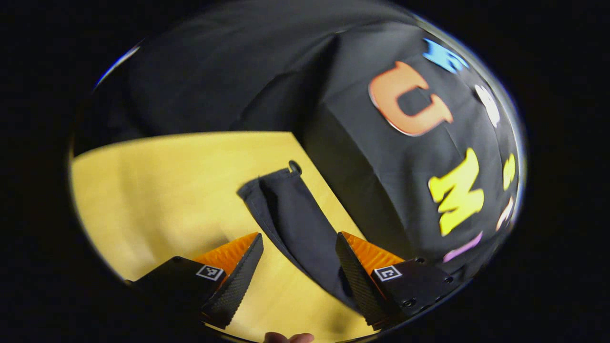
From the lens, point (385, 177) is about 0.497 meters away.
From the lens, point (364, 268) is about 0.074 meters away.
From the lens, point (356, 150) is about 0.511 meters away.
